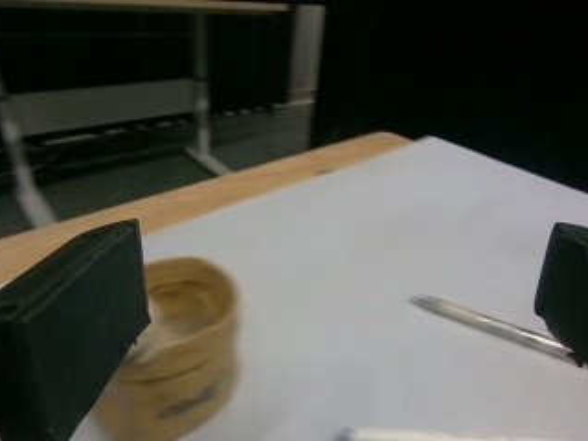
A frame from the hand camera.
Along the optical axis, the point at (74, 41) is offset behind the point at (219, 344) by 1542mm.
Looking through the camera, the cup near (180, 353) is about 192mm away.
distance from the cup near (180, 353) to the point at (74, 41) is roughly 1988mm
In this image, the depth of the point at (188, 215) is roughly 457mm.
The scene depth at the point at (61, 201) is 1554mm.
